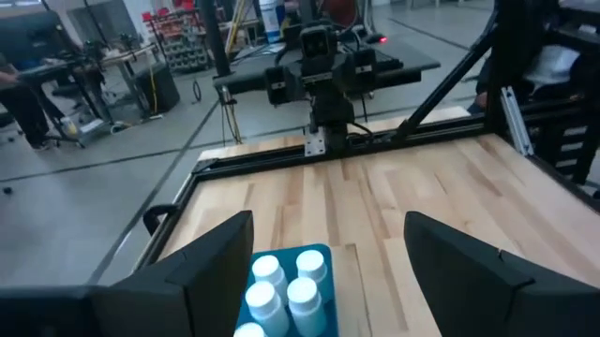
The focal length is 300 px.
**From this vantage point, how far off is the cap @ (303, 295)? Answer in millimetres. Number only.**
345

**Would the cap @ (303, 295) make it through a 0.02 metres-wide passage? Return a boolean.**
False

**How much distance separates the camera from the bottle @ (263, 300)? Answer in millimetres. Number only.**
352

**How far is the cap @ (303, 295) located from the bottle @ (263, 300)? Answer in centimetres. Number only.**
4.7

